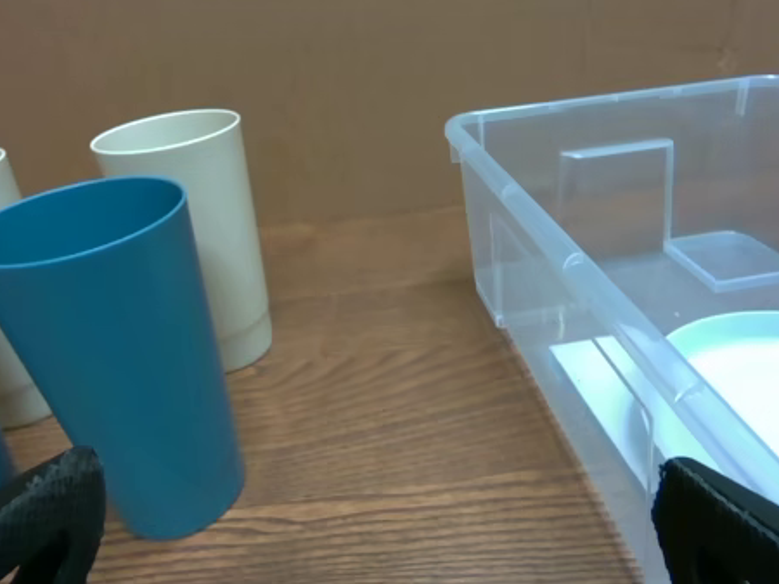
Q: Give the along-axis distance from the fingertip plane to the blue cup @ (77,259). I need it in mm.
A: Roughly 110 mm ahead of the tips.
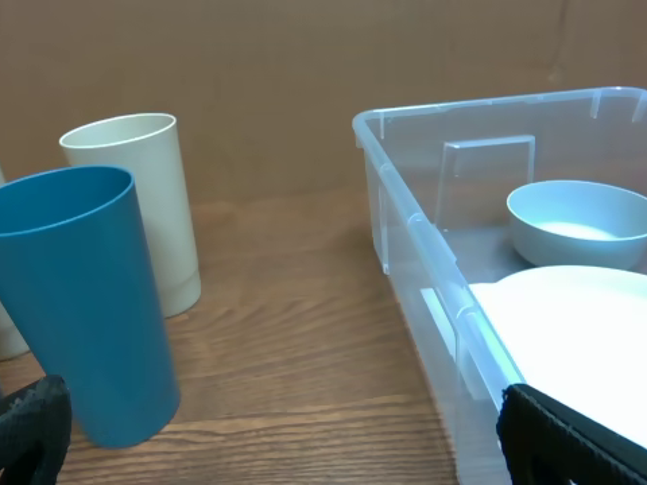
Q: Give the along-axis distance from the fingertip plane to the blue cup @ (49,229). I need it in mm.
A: Roughly 110 mm ahead of the tips.
